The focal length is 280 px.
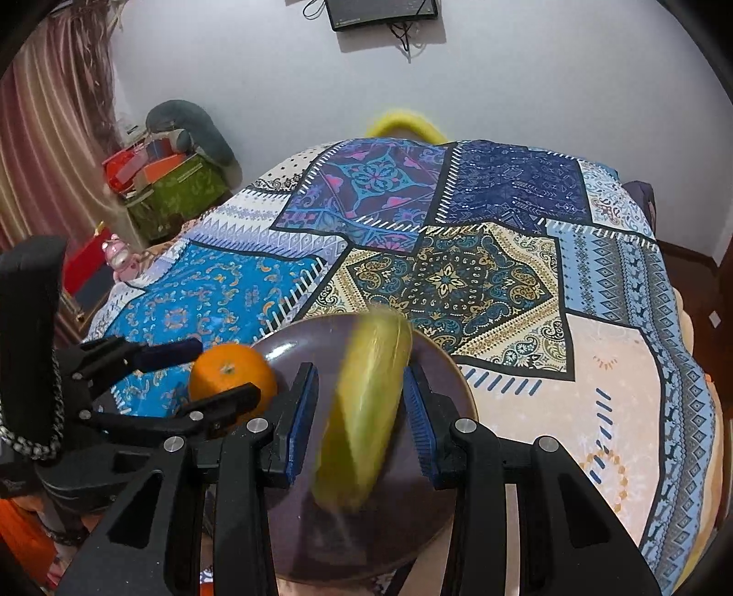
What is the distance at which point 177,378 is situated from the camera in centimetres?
22.2

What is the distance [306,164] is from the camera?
1.330 ft

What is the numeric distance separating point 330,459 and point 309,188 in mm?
359

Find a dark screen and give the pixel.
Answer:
(380, 12)

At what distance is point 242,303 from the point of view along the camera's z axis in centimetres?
28.5

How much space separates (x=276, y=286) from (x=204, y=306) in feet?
0.289

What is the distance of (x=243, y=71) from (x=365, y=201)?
3.953ft

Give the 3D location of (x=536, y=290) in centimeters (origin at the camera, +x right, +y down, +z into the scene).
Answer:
(16.1, -1.2, 22.0)

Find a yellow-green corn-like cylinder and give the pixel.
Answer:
(366, 412)

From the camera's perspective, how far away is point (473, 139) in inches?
36.86

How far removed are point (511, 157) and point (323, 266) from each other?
32.3cm

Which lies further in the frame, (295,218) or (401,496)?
(295,218)

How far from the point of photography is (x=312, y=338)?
0.724 feet

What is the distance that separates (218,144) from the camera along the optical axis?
114.1 cm

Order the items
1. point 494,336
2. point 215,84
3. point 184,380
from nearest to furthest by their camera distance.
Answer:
point 494,336 < point 184,380 < point 215,84

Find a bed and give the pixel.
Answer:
(609, 390)

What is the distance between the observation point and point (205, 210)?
50.14 inches

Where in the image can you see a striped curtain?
(51,137)

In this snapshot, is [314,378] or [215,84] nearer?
[314,378]

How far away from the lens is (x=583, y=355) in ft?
0.529

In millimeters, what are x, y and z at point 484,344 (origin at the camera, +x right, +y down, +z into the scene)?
(94, 30, 195)
